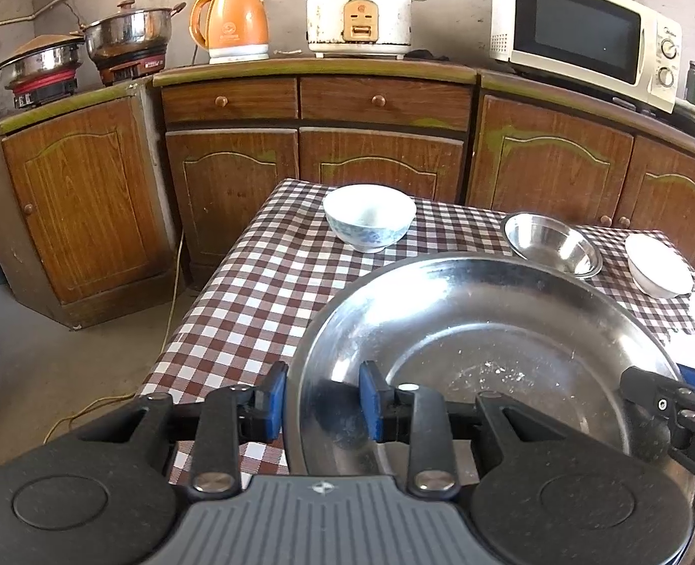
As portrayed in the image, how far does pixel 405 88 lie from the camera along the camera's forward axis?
70.1 centimetres

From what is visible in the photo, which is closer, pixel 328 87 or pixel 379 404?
pixel 379 404

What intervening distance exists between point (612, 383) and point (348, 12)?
87.4 cm

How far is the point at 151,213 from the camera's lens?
94.0 centimetres

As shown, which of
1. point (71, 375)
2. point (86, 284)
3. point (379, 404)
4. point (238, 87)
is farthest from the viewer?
point (86, 284)

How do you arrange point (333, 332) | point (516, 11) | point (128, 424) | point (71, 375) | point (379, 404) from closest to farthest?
1. point (128, 424)
2. point (379, 404)
3. point (333, 332)
4. point (516, 11)
5. point (71, 375)

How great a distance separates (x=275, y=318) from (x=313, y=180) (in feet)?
1.716

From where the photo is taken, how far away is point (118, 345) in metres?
0.955

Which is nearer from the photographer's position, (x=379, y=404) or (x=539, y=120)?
(x=379, y=404)

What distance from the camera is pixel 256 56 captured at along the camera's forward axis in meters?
0.830

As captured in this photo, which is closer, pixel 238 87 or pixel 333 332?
pixel 333 332

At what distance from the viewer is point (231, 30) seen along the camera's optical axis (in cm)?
76.9

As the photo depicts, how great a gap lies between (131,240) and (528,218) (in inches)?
39.05

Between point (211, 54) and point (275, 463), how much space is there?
98.0 centimetres

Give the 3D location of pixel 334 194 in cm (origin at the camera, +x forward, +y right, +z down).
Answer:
(54.8, -1.9, -13.1)

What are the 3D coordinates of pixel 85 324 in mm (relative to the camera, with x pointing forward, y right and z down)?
(985, -839, 137)

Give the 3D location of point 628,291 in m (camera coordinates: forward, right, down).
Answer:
(0.491, 0.466, 0.015)

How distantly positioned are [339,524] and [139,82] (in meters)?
1.030

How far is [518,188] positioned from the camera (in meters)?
0.761

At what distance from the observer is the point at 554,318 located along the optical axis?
0.200 meters

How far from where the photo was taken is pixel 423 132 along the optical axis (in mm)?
755

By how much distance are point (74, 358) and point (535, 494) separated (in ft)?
3.994

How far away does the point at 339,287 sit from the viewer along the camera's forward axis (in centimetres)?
47.9
